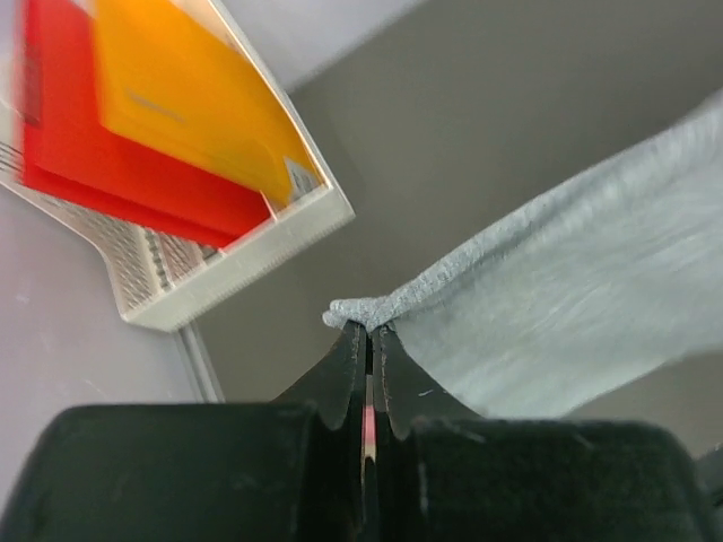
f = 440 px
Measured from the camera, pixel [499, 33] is 63 centimetres away.
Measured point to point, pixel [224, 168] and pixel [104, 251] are 28 centimetres apart.
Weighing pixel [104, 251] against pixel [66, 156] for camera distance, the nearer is pixel [66, 156].
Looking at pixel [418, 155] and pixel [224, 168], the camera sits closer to pixel [224, 168].
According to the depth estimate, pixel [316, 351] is 58 centimetres from the camera.
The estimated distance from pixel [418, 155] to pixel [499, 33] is 22 centimetres.
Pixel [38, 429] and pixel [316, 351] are 30 centimetres apart.
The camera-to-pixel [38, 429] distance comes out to 42 centimetres.
